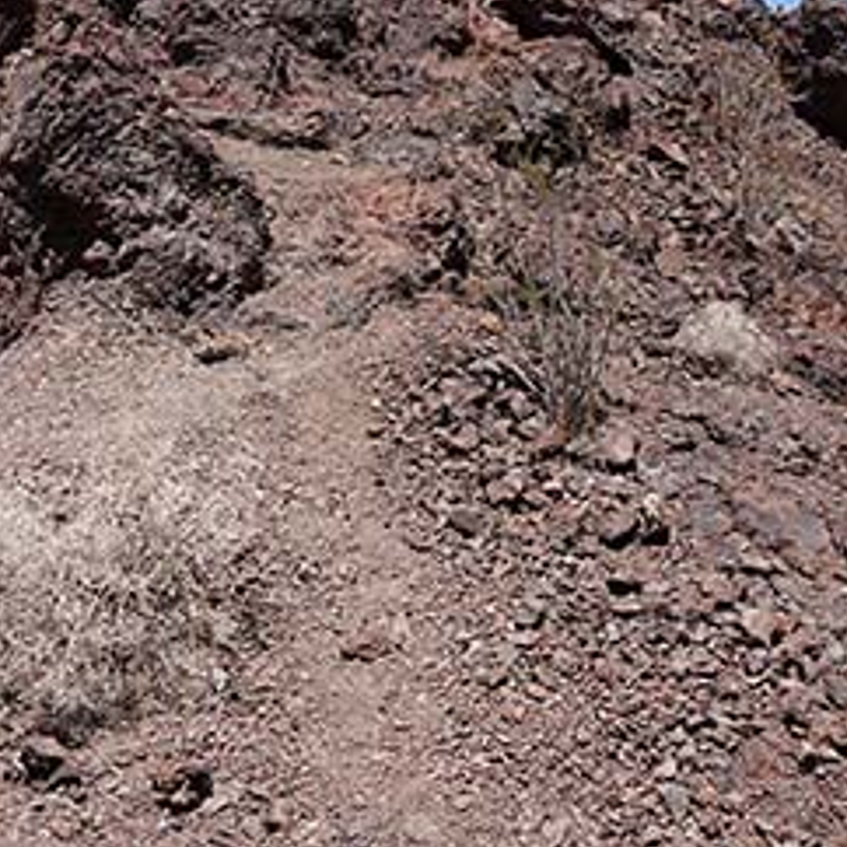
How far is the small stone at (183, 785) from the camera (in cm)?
496.5
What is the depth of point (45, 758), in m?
5.016
